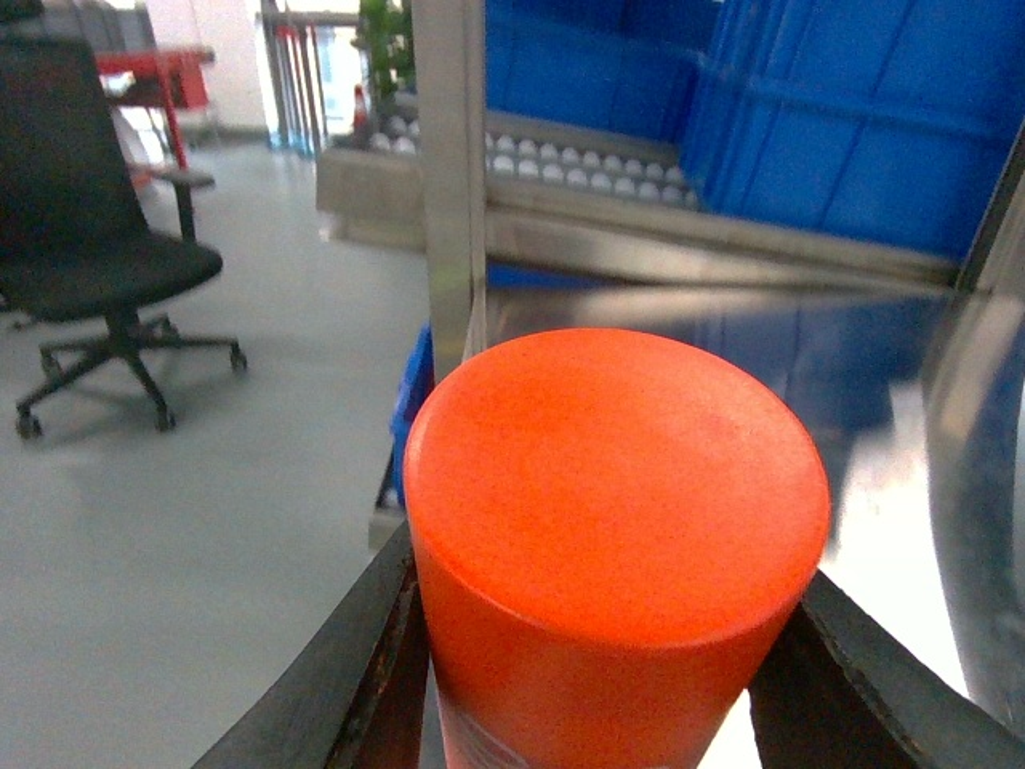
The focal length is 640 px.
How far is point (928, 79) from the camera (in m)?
0.69
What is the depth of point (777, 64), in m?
0.70
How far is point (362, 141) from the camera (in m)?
0.84
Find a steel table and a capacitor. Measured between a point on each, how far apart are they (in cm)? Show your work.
Steel table: at (896, 531), depth ≈ 39.3 cm
Capacitor: at (619, 465), depth ≈ 6.7 cm
Difference in the image plane ≈ 23.2 cm
Depth difference = 39.3 - 6.7 = 32.6 cm
Distance = √(difference in the image plane² + depth difference²) = √(23.2² + 32.6²) = 40.0 cm
